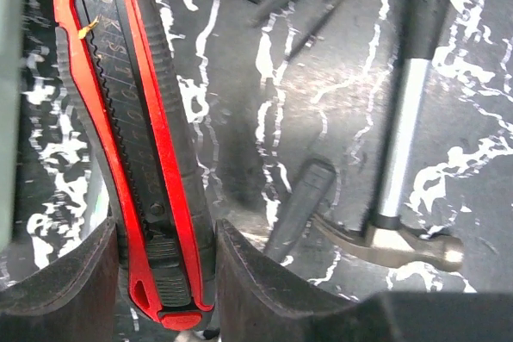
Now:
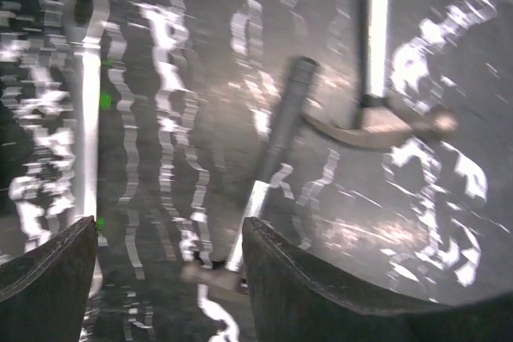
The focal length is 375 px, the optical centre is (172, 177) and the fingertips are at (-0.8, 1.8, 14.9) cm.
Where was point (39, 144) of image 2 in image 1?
[58, 188]
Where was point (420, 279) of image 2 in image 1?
out of view
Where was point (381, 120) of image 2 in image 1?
[388, 240]
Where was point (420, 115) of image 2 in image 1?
[429, 237]
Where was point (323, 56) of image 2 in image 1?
[343, 164]
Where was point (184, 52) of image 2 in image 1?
[202, 128]
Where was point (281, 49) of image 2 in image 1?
[299, 144]
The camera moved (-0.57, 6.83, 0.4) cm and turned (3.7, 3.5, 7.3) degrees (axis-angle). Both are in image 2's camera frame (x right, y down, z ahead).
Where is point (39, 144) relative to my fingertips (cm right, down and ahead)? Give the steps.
Same point in image 1: (58, 188)
Lens distortion: small
Without the rotation = (58, 188) rotated by (-3.7, -3.5, -7.3) degrees = (36, 229)
Shift in y = 229 - 144 = 85 px
Pixels from centre = 229 - 177 = 52 px
Depth = (focal length × move down - pixels from centre × move ahead) / shift = (375 × 6.83 - 52 × 0.4) / 85 = (2561.25 - 20.8) / 85 = 2540.45 / 85 = 29.9 cm
Right of the camera = (x - centre x) × depth / focal length = (39 - 172) × 29.9 / 375 = -10.6 cm
Down from the camera = (y - centre y) × depth / focal length = (144 - 177) × 29.9 / 375 = -2.6 cm
From the fingertips = (right, down, depth) - fingertips = (-10.6, -2.6, 29.9) - (-0.8, 1.8, 14.9) = (-9.8, -4.4, 15.0) cm
Would the fingertips close on that exact spot? no
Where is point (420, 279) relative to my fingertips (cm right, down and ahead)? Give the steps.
Same point in image 1: out of view, so can't triangulate
Depth by eye ≈ 23.5 cm
Right of the camera ≈ 15.8 cm
Down from the camera ≈ 6.5 cm
From the fingertips = (right, down, depth) - fingertips = (15.8, 6.5, 23.5) - (-0.8, 1.8, 14.9) = (16.6, 4.7, 8.6) cm
Would the fingertips close on that exact spot? no
